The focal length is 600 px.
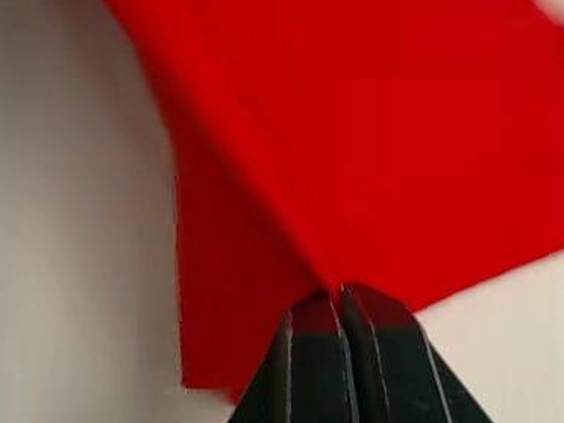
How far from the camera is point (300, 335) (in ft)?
0.238

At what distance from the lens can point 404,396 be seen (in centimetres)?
6.3

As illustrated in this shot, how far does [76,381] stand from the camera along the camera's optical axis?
107 millimetres

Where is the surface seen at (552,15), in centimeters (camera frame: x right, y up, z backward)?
(13.1, 9.4, -28.4)

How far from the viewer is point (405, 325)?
7.3 cm

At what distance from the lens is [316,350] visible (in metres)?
0.070

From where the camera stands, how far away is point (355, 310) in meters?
0.078

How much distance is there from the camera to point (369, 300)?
0.265 ft

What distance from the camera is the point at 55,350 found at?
10.9 cm

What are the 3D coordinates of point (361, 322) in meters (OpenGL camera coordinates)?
(0.010, -0.014, -0.074)

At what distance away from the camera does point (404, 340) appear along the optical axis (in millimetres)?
70

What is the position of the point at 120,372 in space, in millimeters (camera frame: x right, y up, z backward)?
(-30, -30, -110)
